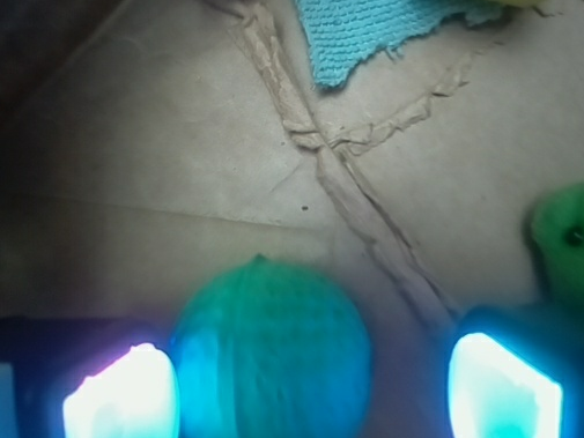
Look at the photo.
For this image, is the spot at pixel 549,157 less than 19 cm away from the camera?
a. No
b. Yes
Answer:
b.
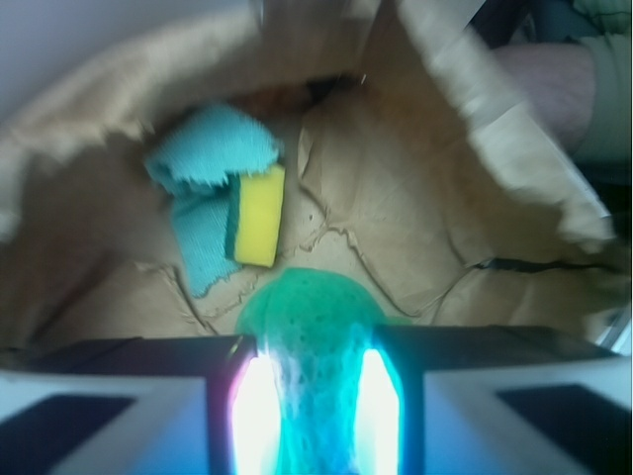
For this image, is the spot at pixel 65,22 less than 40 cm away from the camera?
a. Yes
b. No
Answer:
a.
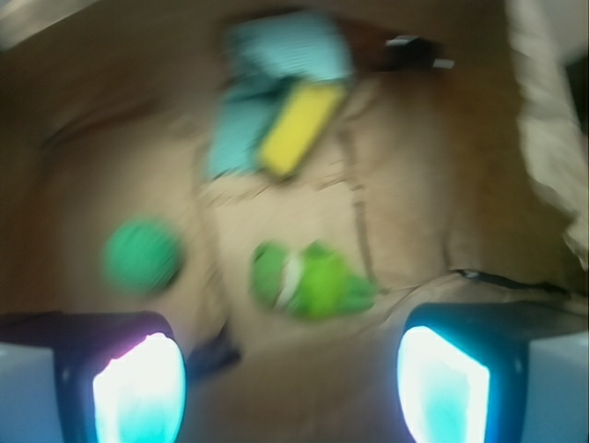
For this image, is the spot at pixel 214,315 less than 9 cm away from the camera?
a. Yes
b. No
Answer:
b.
